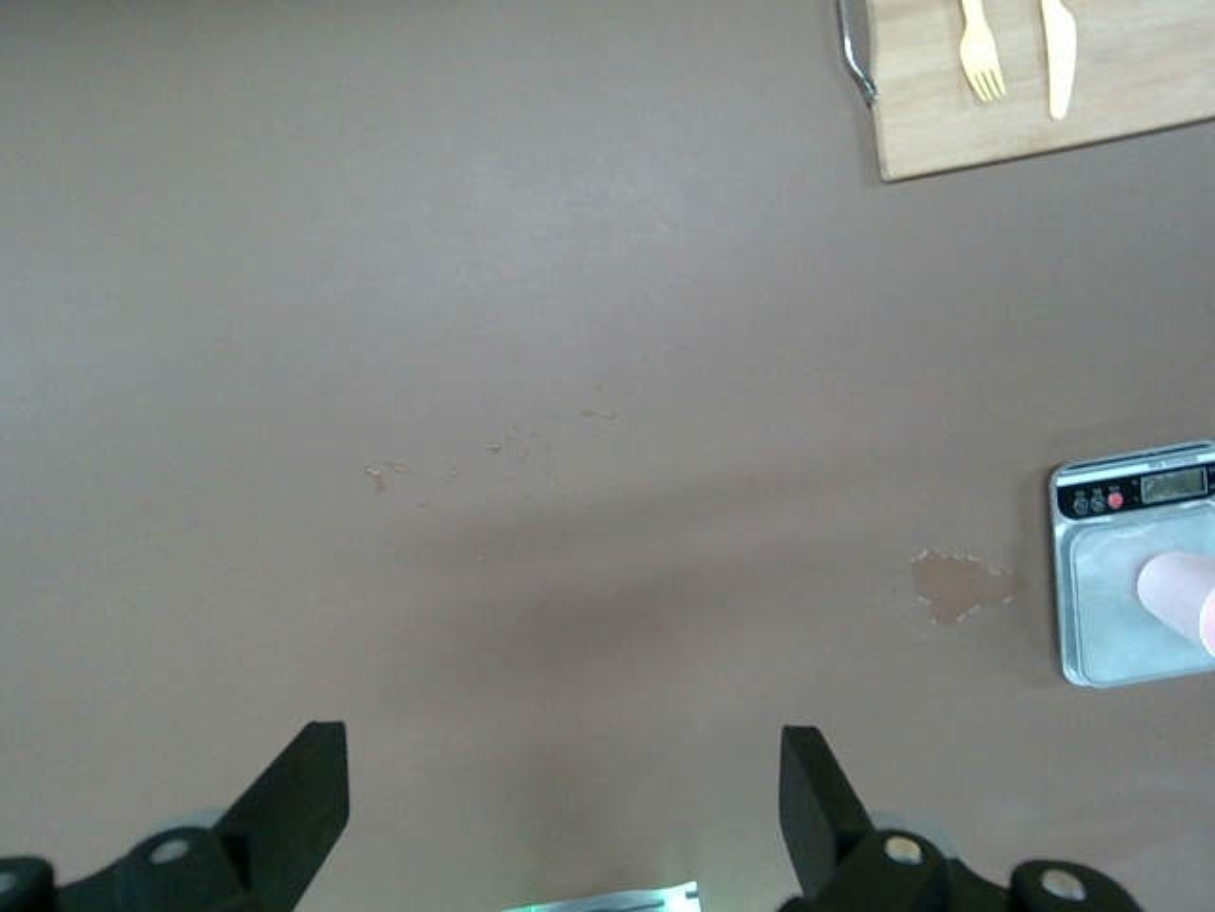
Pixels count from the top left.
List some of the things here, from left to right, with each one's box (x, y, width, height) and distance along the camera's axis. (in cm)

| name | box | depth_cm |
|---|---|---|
| wooden tray | [868, 0, 347, 180] | 56.0 |
| wooden fork | [959, 0, 47, 103] | 55.5 |
| wooden knife | [1040, 0, 36, 120] | 56.0 |
| silver digital scale | [1050, 441, 165, 247] | 61.3 |

